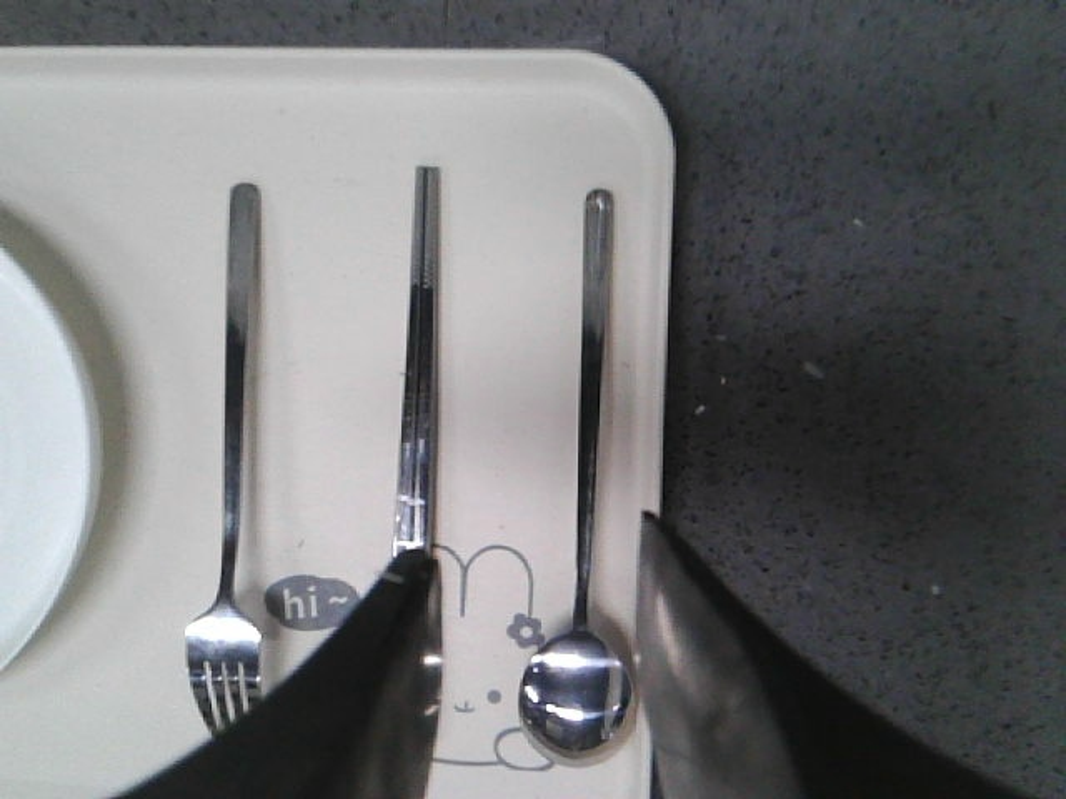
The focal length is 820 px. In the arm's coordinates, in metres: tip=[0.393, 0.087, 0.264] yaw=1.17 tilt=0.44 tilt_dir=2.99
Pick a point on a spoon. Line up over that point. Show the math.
Spoon: pixel (575, 694)
Spot straight below the gripper: (601, 510)
Error right in the picture: about -0.010 m
Error up in the picture: about -0.058 m
Picture right, in the arm's axes = (cos(yaw), sin(yaw)) = (cos(1.17), sin(1.17)) = (0.390, 0.921)
Picture up, in the arm's axes = (-sin(yaw), cos(yaw)) = (-0.921, 0.390)
Move = error right * picture right + error up * picture up = -0.010 * (0.390, 0.921) + (-0.058) * (-0.921, 0.390) = (0.050, -0.032) m
Target = tip + move = (0.393, 0.087) + (0.050, -0.032) = (0.443, 0.055) m
Length of the move = sqrt(0.050^2 + (-0.032)^2) = 0.059 m
Already lined up (within 0.02 m)? 0.059 >= 0.02, so no
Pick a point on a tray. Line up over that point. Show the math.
Tray: pixel (127, 145)
Spot straight below the gripper: (601, 510)
Error right in the picture: about -0.154 m
Error up in the picture: about 0.126 m
Picture right, in the arm's axes = (cos(yaw), sin(yaw)) = (cos(1.17), sin(1.17)) = (0.390, 0.921)
Picture up, in the arm's axes = (-sin(yaw), cos(yaw)) = (-0.921, 0.390)
Move = error right * picture right + error up * picture up = -0.154 * (0.390, 0.921) + 0.126 * (-0.921, 0.390) = (-0.176, -0.093) m
Target = tip + move = (0.393, 0.087) + (-0.176, -0.093) = (0.217, -0.006) m
Length of the move = sqrt((-0.176)^2 + (-0.093)^2) = 0.199 m
Already lined up (within 0.02 m)? 0.199 >= 0.02, so no
